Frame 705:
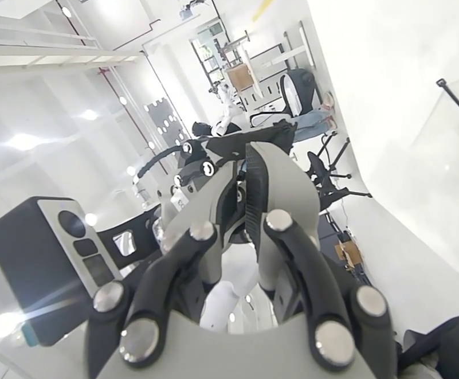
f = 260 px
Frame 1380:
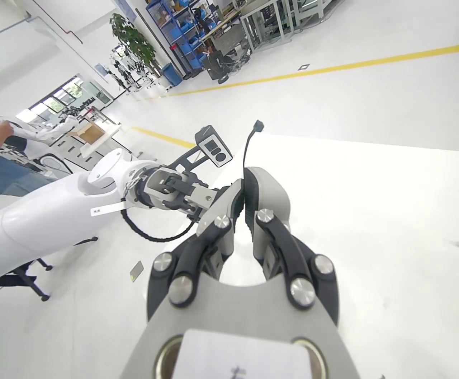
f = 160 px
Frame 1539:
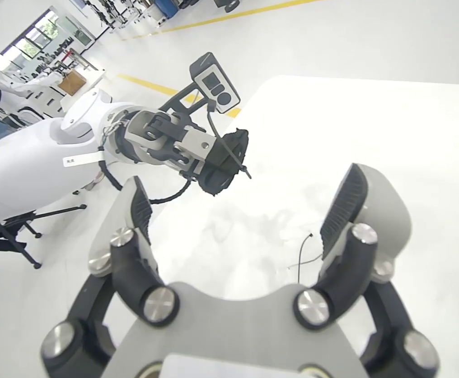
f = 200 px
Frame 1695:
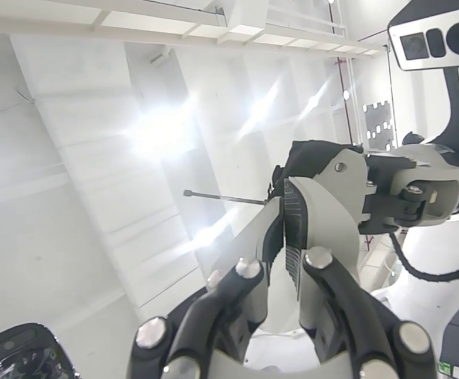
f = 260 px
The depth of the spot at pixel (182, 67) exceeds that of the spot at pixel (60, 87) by 2.7 feet.
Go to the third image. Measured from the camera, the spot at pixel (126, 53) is 14.5 feet away.
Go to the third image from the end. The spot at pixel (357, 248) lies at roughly 0.9 feet from the camera.
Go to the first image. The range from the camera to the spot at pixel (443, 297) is 7.0 feet.
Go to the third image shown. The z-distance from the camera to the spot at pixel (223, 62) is 7.1 feet.
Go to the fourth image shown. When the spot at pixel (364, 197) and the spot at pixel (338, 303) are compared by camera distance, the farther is the spot at pixel (364, 197).
